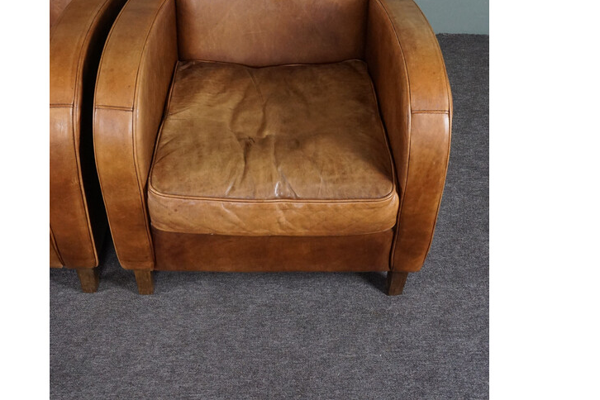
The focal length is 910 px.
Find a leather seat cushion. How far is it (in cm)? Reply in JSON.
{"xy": [272, 152], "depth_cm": 189.5}
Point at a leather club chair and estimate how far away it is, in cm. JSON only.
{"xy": [78, 51], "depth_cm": 188.3}
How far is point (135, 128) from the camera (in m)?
1.80
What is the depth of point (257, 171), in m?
1.86
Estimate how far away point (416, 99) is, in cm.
180.5
